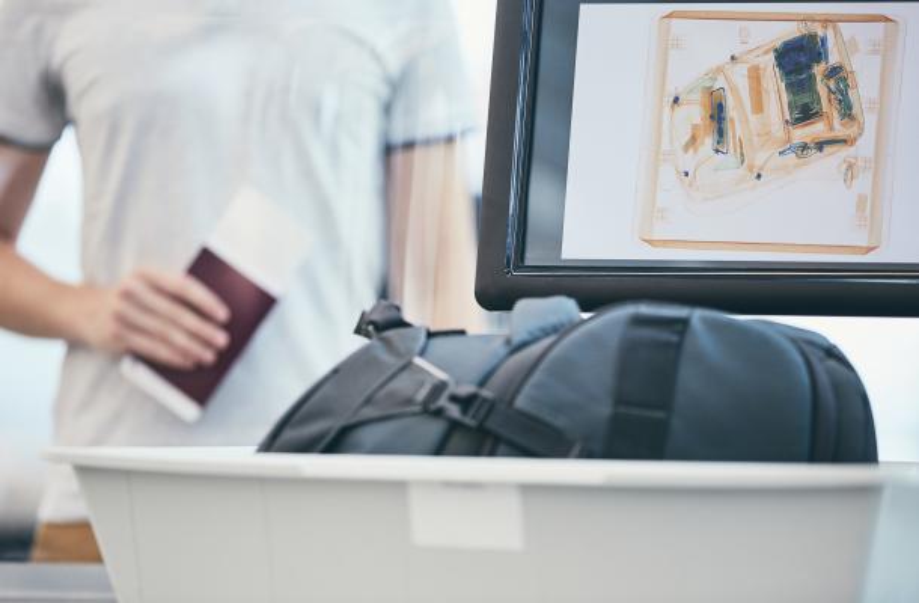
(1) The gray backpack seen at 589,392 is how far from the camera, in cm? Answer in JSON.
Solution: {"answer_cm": 121.9}
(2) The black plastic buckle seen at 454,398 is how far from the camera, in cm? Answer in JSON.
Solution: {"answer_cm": 123.8}
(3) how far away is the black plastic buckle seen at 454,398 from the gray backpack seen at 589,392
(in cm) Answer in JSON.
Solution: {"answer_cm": 10.2}
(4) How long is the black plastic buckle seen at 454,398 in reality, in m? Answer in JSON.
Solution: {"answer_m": 0.068}
